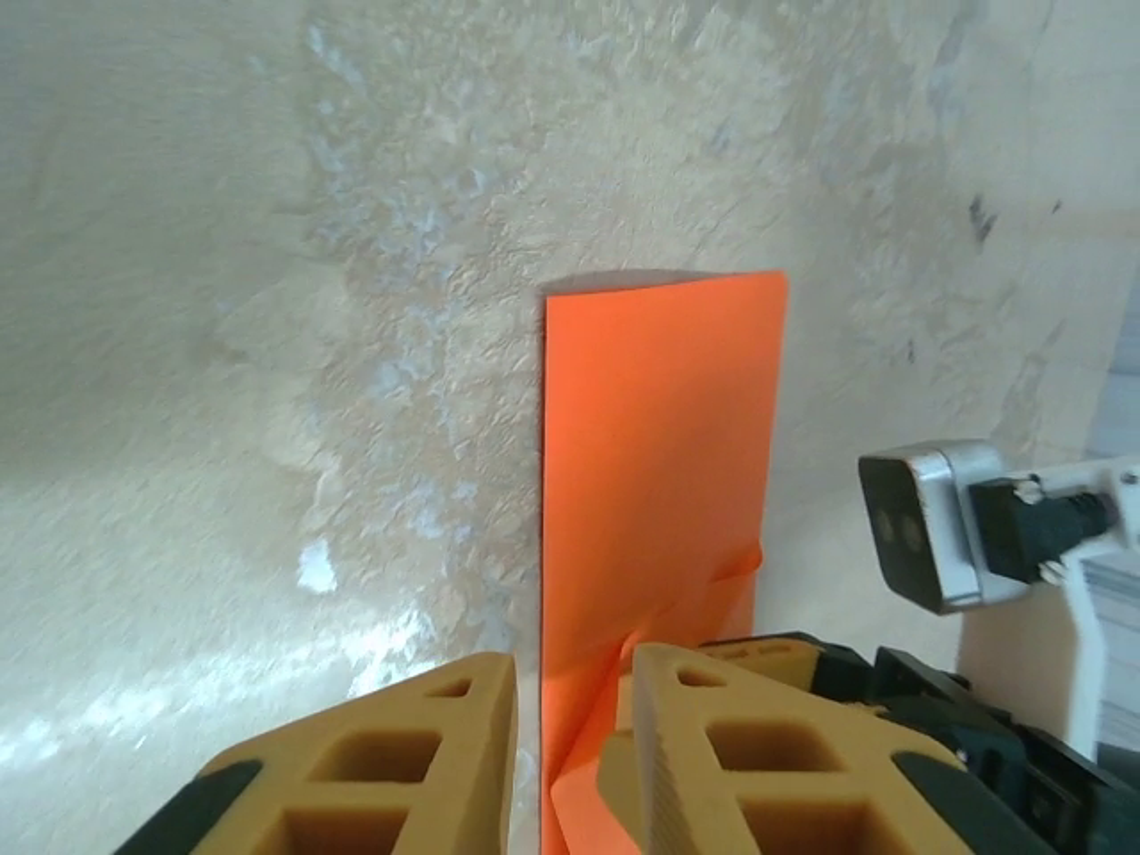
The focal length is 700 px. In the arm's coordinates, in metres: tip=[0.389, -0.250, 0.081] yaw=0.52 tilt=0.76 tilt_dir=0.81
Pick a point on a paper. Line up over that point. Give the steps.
Paper: at (659, 446)
Spot straight below the gripper: (356, 533)
Error right in the picture ~ 0.091 m
Error up in the picture ~ 0.001 m
Picture right, in the arm's axes = (cos(yaw), sin(yaw)) = (cos(0.52), sin(0.52)) = (0.868, 0.497)
Picture up, in the arm's axes = (-sin(yaw), cos(yaw)) = (-0.497, 0.868)
Move = error right * picture right + error up * picture up = 0.091 * (0.868, 0.497) + 0.001 * (-0.497, 0.868) = (0.078, 0.046) m
Target = tip + move = (0.389, -0.250) + (0.078, 0.046) = (0.467, -0.204) m
Length of the move = sqrt(0.078**2 + 0.046**2) = 0.091 m
Lined up to begin with (within 0.02 m)? 0.091 >= 0.02, so no
